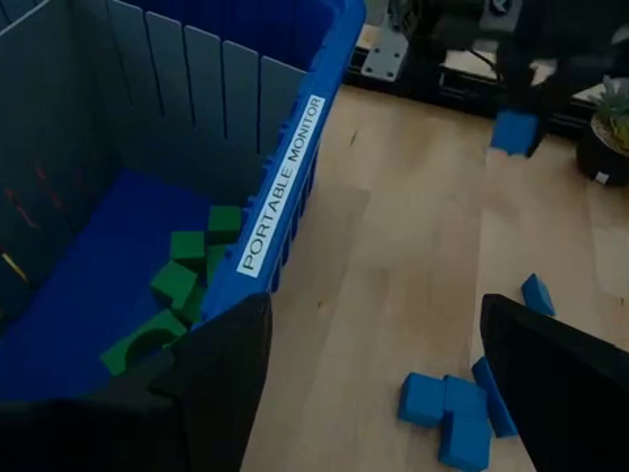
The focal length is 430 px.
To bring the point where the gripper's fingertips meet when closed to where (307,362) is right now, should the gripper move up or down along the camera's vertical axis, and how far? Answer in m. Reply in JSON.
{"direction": "down", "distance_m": 0.089}

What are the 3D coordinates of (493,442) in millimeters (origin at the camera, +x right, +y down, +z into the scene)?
(145, 167, 331)

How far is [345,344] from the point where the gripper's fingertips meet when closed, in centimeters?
27.9

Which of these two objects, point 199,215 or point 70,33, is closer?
point 70,33

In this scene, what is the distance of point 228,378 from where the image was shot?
76mm

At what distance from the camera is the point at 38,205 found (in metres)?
0.36

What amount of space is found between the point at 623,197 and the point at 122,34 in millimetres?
571

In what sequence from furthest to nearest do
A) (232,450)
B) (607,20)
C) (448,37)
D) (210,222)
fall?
(210,222) > (448,37) > (607,20) > (232,450)

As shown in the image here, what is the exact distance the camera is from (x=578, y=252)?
449mm

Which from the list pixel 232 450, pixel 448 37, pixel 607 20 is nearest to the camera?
pixel 232 450

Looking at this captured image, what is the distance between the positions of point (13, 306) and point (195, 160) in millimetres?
197

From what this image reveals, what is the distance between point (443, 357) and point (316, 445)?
13.4 centimetres

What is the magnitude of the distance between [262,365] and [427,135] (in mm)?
509

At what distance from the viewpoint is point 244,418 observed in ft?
0.28

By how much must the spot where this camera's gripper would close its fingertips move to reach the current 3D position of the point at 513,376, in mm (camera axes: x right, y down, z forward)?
(25, 10, -20)

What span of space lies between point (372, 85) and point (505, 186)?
0.768 ft

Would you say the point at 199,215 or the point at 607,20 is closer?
the point at 607,20

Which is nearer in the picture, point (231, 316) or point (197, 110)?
point (231, 316)

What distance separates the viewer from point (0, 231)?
1.092 feet

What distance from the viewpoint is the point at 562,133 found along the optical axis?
1.838 feet

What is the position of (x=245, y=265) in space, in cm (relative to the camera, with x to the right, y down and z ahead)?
(-3.0, 1.3, 18.9)

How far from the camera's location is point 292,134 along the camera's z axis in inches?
9.48

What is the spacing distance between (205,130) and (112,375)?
21.9 centimetres

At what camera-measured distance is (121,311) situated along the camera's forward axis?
382mm

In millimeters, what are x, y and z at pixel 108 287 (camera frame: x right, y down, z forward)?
(-186, 47, 395)

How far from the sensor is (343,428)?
33.5 cm

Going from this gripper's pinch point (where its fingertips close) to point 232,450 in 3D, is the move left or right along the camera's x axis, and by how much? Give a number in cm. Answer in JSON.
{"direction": "left", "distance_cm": 3.3}
